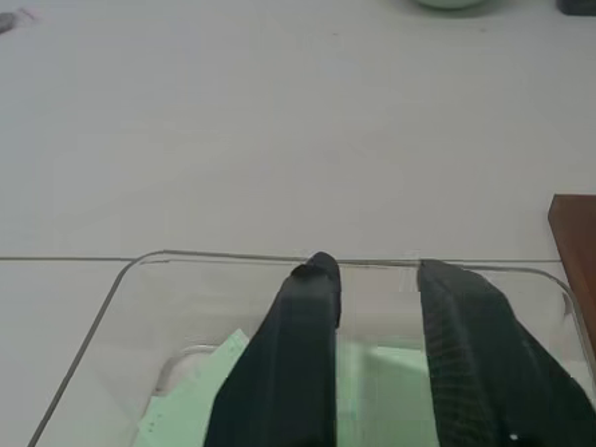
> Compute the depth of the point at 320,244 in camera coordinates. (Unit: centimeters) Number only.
27.0
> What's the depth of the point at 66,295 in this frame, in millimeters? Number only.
262
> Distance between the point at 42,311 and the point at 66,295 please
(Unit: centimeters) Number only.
1.3
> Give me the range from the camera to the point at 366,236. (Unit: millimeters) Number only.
272
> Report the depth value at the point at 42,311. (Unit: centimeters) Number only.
25.5
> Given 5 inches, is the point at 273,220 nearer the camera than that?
Nope
